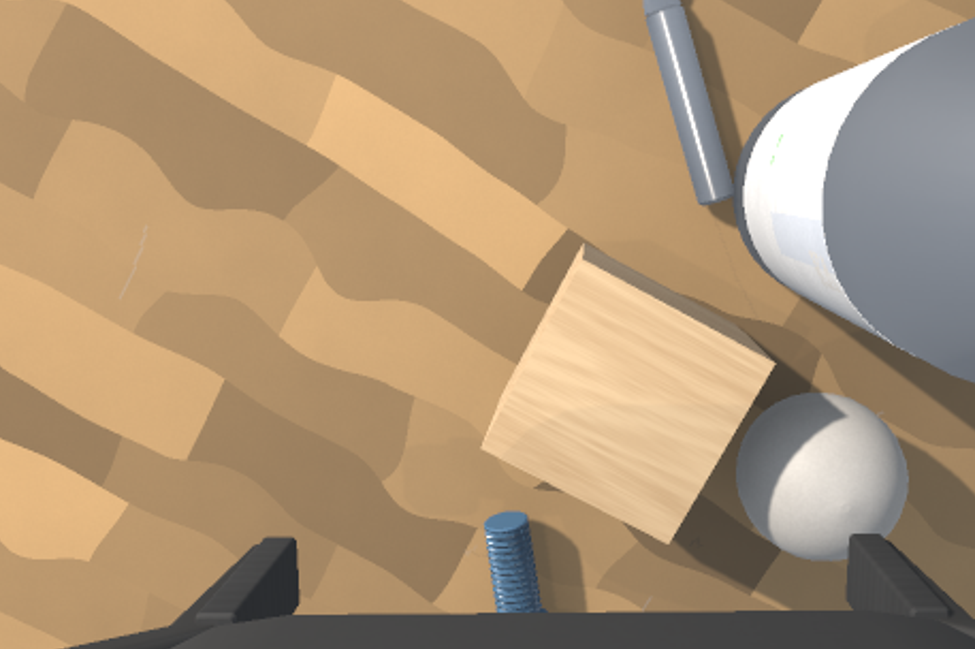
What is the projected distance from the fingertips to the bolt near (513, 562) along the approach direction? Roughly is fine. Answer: 6 centimeters along the approach axis.
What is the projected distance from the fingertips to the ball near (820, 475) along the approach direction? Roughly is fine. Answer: 3 centimeters along the approach axis.
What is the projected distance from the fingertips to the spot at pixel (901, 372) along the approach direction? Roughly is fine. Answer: 7 centimeters along the approach axis.
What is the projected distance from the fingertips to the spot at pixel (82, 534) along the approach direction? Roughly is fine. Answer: 7 centimeters along the approach axis.
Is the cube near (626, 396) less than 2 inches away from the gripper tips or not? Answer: Yes
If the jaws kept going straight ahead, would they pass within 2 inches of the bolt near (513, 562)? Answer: Yes
